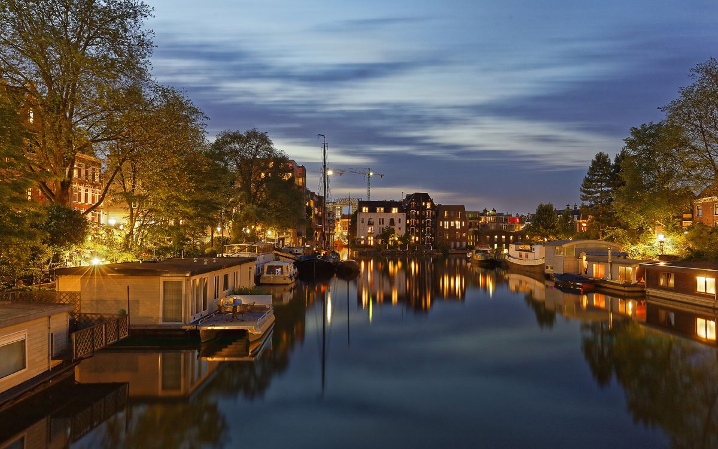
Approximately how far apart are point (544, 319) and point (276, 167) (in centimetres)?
4521

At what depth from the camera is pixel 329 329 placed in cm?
3192

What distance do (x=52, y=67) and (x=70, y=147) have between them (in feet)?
14.4

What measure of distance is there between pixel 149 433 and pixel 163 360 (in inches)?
287

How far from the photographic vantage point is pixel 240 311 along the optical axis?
27.4 m

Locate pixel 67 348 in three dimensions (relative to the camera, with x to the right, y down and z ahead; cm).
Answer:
(-1013, 430, 1675)

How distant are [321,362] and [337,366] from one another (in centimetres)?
108

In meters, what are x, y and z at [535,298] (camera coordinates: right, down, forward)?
(17.20, 7.19, 46.81)

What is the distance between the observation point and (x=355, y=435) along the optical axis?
14844 mm

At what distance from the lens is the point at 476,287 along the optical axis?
57.0 m

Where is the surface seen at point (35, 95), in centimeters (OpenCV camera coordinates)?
(-1734, -690, 2575)

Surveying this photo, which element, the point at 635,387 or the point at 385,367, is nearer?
the point at 635,387

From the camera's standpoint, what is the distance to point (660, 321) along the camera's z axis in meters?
32.3

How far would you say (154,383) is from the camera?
60.3 feet

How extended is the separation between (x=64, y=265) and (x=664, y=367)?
110ft

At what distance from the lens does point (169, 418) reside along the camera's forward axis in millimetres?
15367

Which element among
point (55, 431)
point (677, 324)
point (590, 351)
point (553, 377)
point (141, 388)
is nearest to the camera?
point (55, 431)

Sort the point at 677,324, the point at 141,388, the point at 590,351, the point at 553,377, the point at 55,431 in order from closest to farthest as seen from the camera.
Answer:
1. the point at 55,431
2. the point at 141,388
3. the point at 553,377
4. the point at 590,351
5. the point at 677,324

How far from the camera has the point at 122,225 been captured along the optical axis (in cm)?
4094

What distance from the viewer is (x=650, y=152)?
59031 millimetres

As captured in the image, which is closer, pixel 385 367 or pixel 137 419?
pixel 137 419

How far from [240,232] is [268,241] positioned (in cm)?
1252

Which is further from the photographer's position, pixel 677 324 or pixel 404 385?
pixel 677 324
